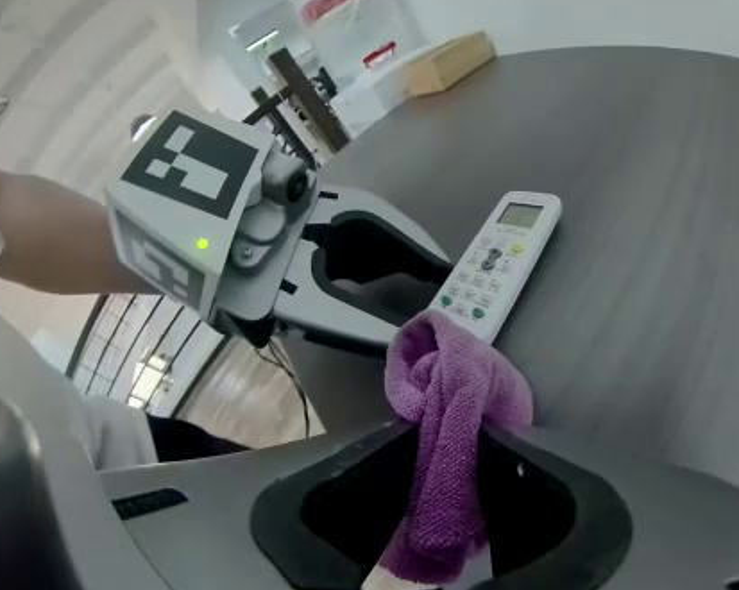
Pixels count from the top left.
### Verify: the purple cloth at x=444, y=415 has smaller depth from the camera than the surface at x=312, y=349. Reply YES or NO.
YES.

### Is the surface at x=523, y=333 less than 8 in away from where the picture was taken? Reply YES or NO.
YES.

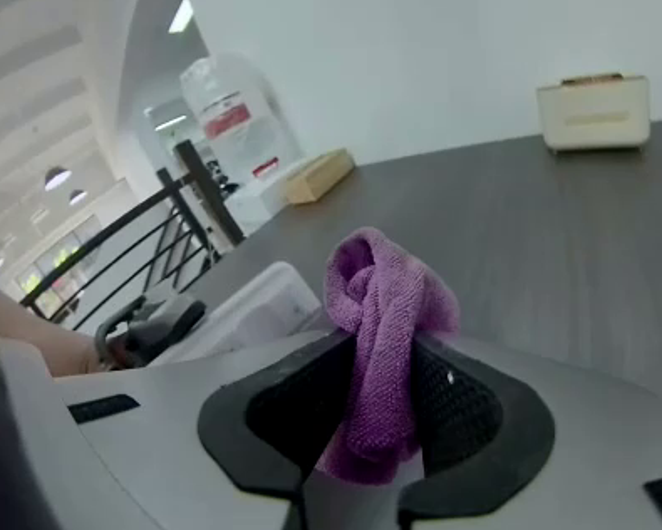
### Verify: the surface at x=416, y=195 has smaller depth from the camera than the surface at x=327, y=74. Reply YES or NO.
YES.

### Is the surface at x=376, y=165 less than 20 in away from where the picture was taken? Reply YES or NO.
NO.

